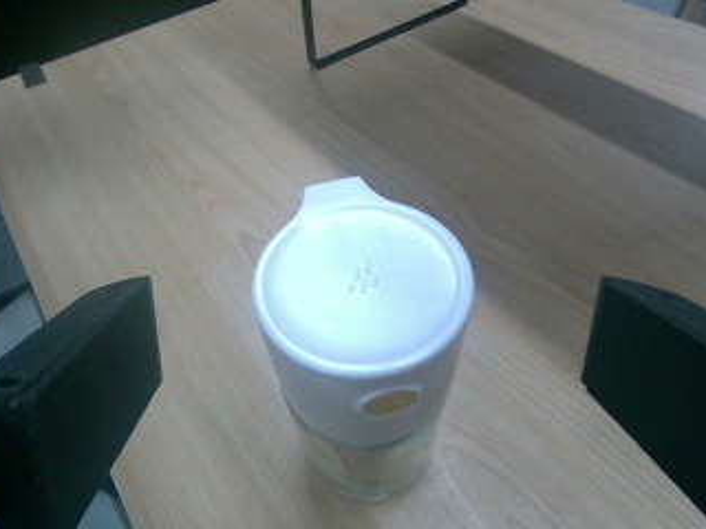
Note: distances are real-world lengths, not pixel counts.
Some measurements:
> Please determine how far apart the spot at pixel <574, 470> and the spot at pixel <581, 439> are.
Looks like 1.9 centimeters.
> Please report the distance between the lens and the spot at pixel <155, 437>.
It's roughly 28.8 centimeters from the lens.
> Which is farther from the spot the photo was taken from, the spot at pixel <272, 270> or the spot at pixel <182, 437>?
The spot at pixel <182, 437> sits farther back.
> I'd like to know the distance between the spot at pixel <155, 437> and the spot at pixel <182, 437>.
~1.7 centimeters
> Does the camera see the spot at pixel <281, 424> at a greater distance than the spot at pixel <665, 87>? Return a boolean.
False
